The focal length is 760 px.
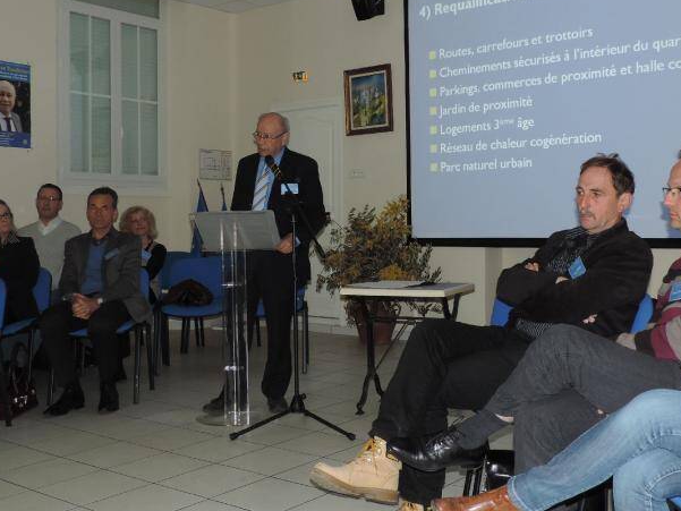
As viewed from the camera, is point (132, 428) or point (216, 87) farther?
point (216, 87)

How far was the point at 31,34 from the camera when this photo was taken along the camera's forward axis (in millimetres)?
6200

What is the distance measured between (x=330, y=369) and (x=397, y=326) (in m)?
1.46

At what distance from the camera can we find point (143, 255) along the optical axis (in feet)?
17.4

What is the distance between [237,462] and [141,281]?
5.21 feet

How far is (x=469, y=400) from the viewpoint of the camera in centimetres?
242

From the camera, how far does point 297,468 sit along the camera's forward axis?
3.22m

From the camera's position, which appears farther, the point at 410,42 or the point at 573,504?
the point at 410,42

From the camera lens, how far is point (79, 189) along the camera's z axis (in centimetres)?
659

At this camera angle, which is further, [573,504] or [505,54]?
[505,54]

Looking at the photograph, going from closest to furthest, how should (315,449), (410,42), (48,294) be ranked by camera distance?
(315,449)
(48,294)
(410,42)

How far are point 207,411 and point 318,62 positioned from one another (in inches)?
158

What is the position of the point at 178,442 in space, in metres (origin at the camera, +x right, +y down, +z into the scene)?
(-0.75, 0.87, 3.67)

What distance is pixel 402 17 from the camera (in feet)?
21.0

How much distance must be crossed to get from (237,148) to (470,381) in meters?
5.82

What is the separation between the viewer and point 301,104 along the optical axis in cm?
724

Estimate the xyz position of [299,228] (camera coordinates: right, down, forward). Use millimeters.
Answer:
(-196, -134, 3724)

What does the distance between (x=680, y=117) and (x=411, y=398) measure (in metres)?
3.29

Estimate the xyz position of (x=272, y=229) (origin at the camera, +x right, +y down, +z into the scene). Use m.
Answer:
(-0.31, -0.12, 3.54)

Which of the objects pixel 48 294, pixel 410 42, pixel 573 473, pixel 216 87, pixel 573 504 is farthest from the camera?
pixel 216 87

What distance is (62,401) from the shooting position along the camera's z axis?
430 centimetres

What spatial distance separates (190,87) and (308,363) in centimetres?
332

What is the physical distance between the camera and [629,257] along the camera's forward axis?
229 cm
